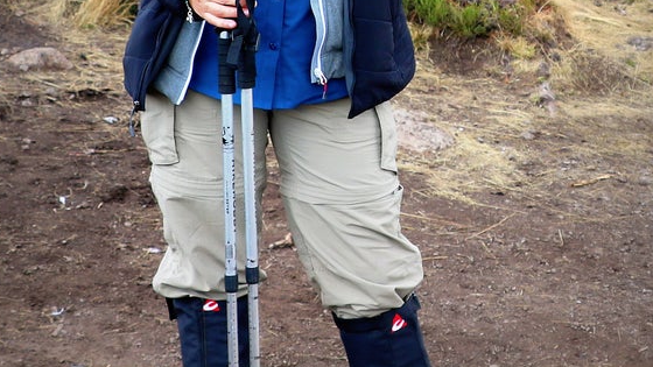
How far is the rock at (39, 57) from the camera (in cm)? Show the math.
Opposite edges: (8, 62), (69, 61)
Actual size ≈ 27.4 cm
Apparent size = √((69 − 8)² + (62 − 61)²) = 61 px
Focal length ≈ 1190 px
Depth = focal length × actual size ÷ apparent size = 1190 × 27.4 ÷ 61 = 534.5 cm
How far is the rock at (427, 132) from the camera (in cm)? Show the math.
Opposite edges: (394, 114), (451, 144)
Actual size ≈ 26.7 cm
Apparent size = √((451 − 394)² + (144 − 114)²) = 64 px
Depth = focal length × actual size ÷ apparent size = 1190 × 26.7 ÷ 64 = 496.5 cm
